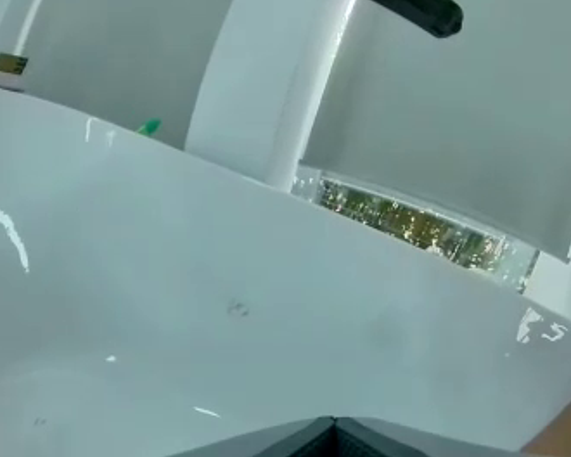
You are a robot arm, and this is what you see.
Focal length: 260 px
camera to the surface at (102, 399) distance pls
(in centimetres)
About 36.6 cm.
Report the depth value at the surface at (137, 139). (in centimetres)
About 51.2 cm.
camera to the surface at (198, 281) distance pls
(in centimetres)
About 44.6 cm.
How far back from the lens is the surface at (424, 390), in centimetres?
About 32.0 cm.
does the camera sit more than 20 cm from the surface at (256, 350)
Yep.
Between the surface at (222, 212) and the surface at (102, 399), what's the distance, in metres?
About 0.396 m.
